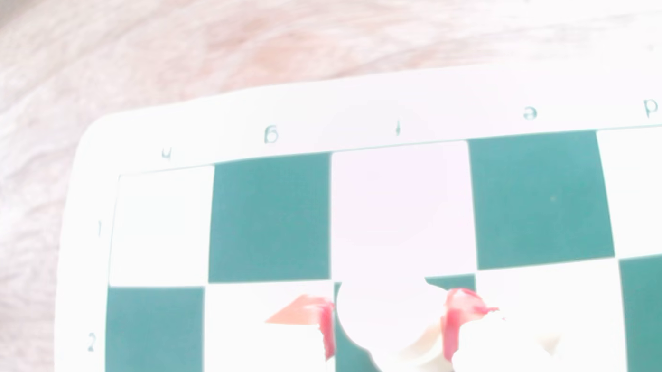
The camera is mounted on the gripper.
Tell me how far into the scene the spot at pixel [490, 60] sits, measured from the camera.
6.5 in.
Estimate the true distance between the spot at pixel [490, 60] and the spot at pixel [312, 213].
2.7 in.
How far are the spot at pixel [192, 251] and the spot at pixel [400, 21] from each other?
3.8 in.
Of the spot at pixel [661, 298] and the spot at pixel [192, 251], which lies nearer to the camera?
The spot at pixel [661, 298].
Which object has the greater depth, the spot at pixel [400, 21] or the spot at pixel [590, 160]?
The spot at pixel [400, 21].
